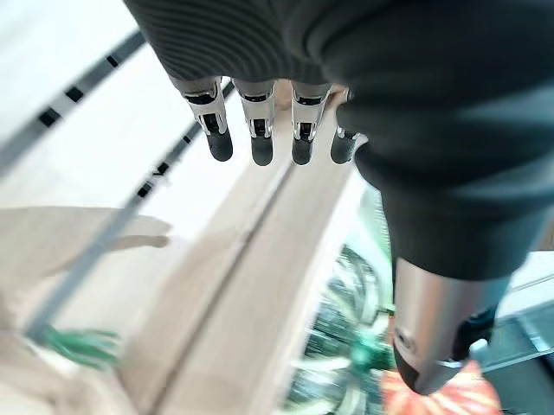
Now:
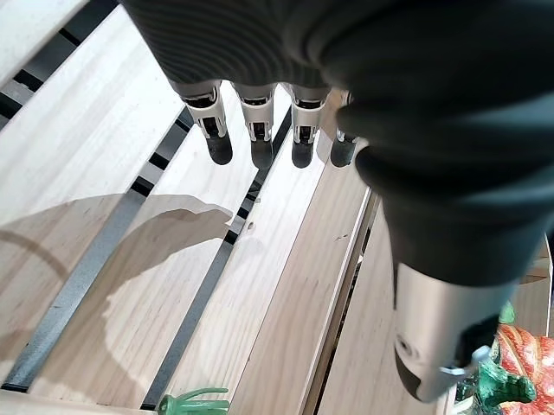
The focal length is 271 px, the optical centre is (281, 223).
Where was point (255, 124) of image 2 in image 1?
on the gripper
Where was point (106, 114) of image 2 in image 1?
[20, 27]
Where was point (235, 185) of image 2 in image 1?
[153, 131]
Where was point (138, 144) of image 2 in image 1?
[49, 63]
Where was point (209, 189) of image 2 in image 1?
[123, 128]
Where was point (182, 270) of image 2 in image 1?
[77, 197]
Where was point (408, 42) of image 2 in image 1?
on the gripper
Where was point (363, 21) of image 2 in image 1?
on the gripper
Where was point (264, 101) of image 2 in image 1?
on the gripper
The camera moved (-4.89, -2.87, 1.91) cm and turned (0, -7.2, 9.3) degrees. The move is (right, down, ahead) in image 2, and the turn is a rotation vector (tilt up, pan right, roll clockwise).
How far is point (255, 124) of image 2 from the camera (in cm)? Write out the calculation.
In image 1: it moves with the camera, so can't triangulate
Estimated depth: about 15.0 cm
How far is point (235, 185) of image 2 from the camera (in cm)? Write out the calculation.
In image 1: (153, 131)
Lens distortion: small
Without the rotation = (153, 131) rotated by (0, 7.2, -9.3) degrees = (180, 154)
Shift in x = 180 - 235 = -55 px
Pixels from centre = 180 - 281 = -101 px
Depth = (focal length * move right - pixels from centre * move ahead) / shift = (271 * (-4.89) - (-101) * 1.91) / (-55) = (-1325.19 - (-192.91)) / (-55) = -1132.28 / (-55) = 20.6 cm
